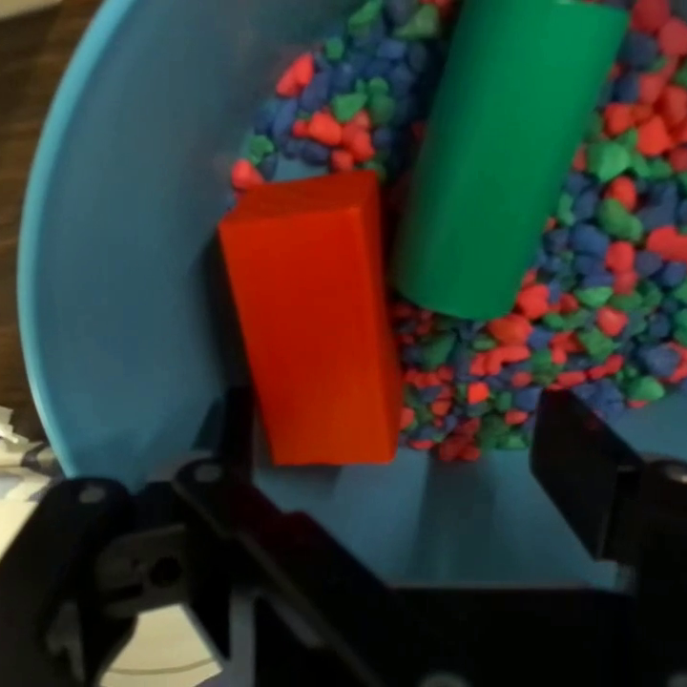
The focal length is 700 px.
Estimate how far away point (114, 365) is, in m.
0.137
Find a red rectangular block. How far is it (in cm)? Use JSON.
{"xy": [301, 227], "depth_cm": 13.5}
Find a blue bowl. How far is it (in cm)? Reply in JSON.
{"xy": [131, 349], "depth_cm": 14.2}
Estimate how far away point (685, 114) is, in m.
0.145
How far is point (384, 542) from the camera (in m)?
0.179
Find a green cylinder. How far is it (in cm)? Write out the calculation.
Pixel: (533, 46)
Edge pixels: (426, 131), (566, 171)
Apparent size = √((566 - 426)² + (171 - 131)²) = 146 px
True size ≈ 2.7 cm
Distance from the camera = focal length · true size / apparent size = 700 · 2.7 / 146 = 12.9 cm
